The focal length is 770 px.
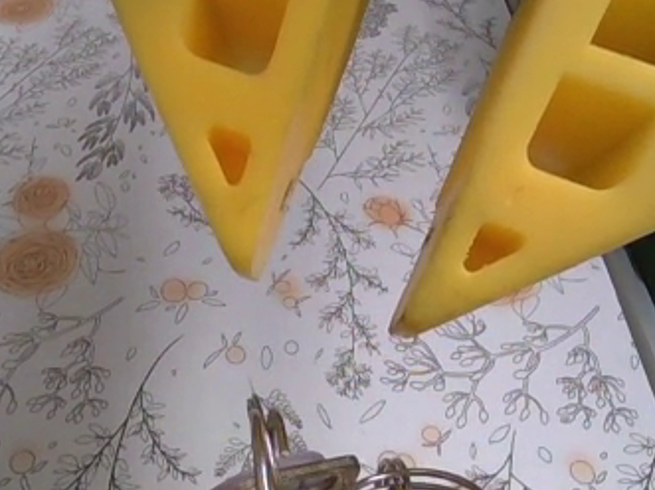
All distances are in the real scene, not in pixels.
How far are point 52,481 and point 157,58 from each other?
22.2cm

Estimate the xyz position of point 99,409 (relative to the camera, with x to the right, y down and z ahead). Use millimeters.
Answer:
(-86, 63, 285)

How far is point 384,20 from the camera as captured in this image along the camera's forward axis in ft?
1.581

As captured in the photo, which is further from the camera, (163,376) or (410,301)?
(163,376)

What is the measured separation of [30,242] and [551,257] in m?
0.299

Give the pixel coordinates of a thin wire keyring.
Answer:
(266, 445)

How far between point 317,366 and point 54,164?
0.566 feet

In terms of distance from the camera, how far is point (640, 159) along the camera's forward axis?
83 mm

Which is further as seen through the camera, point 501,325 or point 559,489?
point 501,325

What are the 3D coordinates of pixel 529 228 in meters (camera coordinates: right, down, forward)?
(0.021, -0.002, 0.084)

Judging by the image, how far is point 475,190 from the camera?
3.30 inches

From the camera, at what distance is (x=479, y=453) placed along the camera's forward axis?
0.941 feet

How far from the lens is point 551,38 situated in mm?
80

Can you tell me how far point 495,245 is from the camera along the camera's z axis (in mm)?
88

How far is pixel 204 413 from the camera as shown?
28.8cm

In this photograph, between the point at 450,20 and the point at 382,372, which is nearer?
the point at 382,372

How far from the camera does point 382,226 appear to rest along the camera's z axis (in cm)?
36.1

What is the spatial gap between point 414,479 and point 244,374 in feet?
0.250
